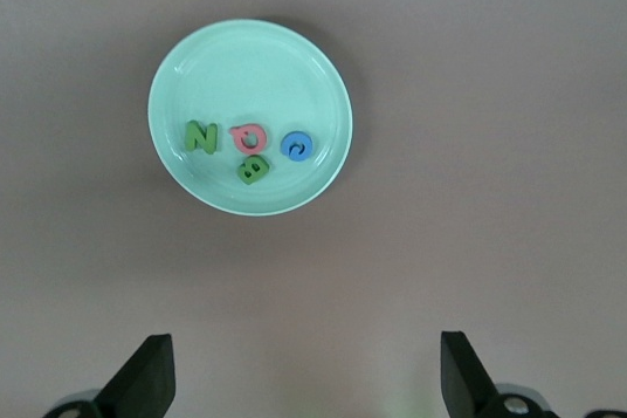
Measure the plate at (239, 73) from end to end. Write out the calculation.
Actual size ~ 19.6 cm
Edge pixels: (149, 117), (351, 117)
Size in the image = 351 - 149 = 202 px
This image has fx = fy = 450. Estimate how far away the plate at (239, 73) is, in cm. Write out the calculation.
Distance = focal length * actual size / size in the image = 450 * 19.6 / 202 = 43.7 cm
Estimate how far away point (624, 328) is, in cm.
57.6
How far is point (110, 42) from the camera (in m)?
0.435
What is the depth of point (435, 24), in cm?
43.0
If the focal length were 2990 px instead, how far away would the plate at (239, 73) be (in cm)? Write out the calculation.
Distance = focal length * actual size / size in the image = 2990 * 19.6 / 202 = 290.1 cm
